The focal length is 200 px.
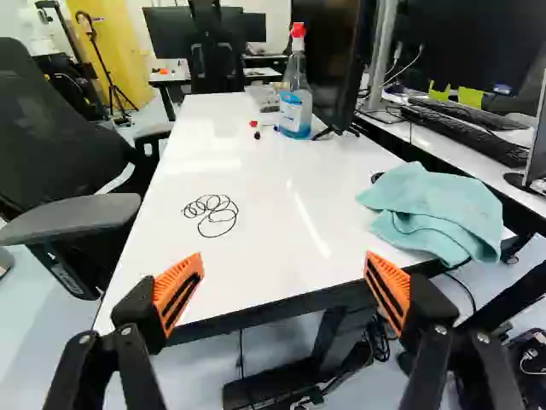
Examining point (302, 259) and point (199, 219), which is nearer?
point (302, 259)

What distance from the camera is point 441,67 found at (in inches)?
23.64

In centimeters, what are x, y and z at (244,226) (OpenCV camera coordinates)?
(-5.9, 2.2, 33.1)

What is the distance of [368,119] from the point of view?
0.763 metres

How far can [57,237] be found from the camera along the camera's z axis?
31.8cm

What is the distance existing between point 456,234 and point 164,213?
1.475 ft

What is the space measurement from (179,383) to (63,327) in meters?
0.630

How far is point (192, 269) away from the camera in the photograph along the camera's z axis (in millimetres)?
163

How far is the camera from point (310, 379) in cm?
74.8

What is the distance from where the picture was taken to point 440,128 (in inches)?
25.19

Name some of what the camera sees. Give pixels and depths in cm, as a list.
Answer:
- monitor (328, 59): 51.2 cm
- white table (282, 231): 32.4 cm
- spray bottle (296, 101): 55.9 cm
- pale green towel (436, 210): 29.3 cm

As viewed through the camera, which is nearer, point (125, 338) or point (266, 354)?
point (125, 338)

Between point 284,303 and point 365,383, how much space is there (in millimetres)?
831

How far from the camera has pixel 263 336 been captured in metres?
0.888

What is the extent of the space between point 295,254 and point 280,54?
16.056ft

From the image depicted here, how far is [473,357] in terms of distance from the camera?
97mm

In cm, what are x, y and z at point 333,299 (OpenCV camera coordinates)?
(6.9, 11.2, 26.7)

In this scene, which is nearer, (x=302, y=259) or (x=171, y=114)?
(x=302, y=259)
